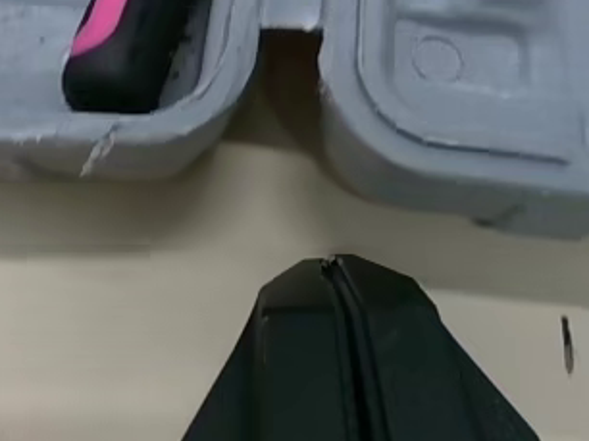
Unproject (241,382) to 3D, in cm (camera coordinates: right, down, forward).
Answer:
(-0.5, 1.6, 7.7)

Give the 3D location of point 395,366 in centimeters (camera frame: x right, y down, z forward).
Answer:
(0.9, 1.3, 6.9)

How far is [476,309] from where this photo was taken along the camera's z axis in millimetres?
102

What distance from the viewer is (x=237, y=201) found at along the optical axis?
0.102 meters

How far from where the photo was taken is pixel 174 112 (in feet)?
0.291

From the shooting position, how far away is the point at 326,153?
105 mm

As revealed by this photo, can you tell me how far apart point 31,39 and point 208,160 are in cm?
3.1

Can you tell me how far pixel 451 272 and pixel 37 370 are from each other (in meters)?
0.055

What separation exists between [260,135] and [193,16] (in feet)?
0.061

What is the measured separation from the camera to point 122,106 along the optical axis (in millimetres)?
94

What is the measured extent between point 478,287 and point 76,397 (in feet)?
0.178

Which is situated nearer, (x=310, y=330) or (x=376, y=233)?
(x=310, y=330)

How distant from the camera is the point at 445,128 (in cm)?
8.9

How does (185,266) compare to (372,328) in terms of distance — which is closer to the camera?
(372,328)

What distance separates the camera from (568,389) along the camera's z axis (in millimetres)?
100

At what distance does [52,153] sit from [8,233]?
0.016 meters

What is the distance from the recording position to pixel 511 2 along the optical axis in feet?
0.366

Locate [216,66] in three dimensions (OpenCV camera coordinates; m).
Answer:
(-0.009, -0.019, 0.090)

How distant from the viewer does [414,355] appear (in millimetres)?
71
